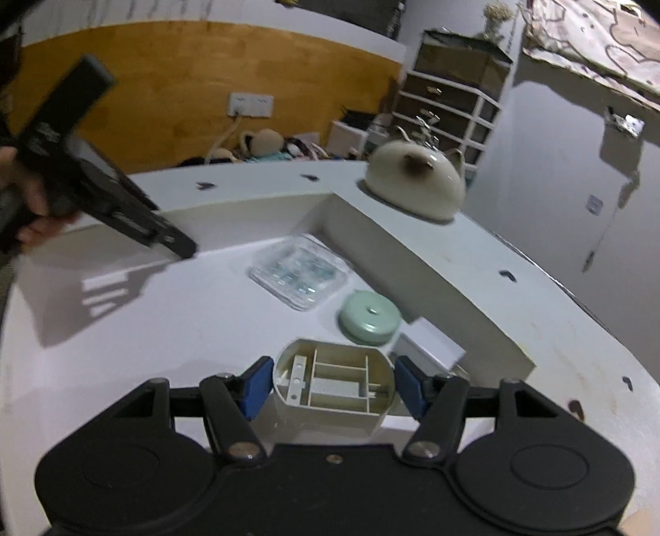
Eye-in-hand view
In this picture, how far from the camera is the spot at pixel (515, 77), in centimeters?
78.1 cm.
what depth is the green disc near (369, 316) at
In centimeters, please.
23.7 cm.
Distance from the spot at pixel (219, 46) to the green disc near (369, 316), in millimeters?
1019 mm.
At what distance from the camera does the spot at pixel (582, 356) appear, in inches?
11.3 in.
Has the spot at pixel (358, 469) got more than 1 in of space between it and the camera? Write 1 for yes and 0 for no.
1
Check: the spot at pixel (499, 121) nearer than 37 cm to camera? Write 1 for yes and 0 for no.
0
